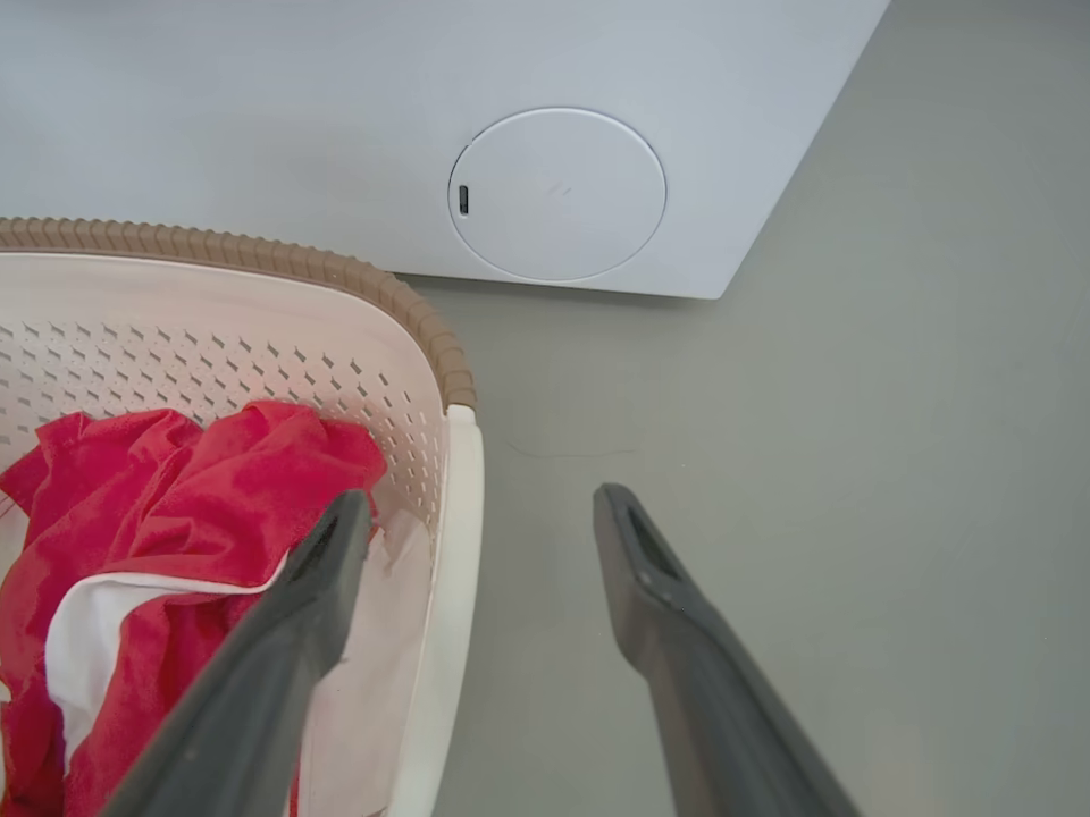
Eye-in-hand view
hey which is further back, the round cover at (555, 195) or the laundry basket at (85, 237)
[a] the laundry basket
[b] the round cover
b

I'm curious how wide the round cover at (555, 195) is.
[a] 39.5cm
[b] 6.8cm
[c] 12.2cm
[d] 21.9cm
c

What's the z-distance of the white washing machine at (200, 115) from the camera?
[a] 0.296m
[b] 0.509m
a

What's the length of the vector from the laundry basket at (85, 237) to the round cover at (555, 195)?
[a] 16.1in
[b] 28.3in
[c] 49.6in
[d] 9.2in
d

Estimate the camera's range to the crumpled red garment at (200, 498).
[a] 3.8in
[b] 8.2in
b

